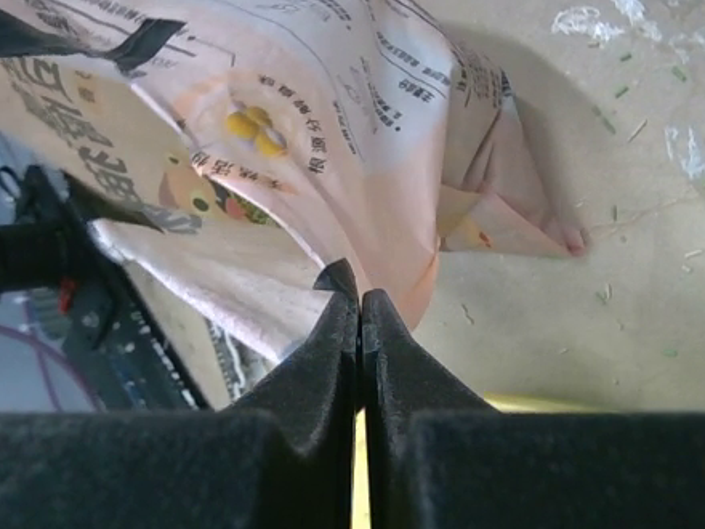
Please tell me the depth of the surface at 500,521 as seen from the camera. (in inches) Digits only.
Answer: 1.3
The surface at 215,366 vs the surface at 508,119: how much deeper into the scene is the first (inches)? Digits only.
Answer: 8.1
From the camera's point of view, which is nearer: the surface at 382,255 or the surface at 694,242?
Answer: surface at 382,255
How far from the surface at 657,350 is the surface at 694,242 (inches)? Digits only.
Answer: 2.0
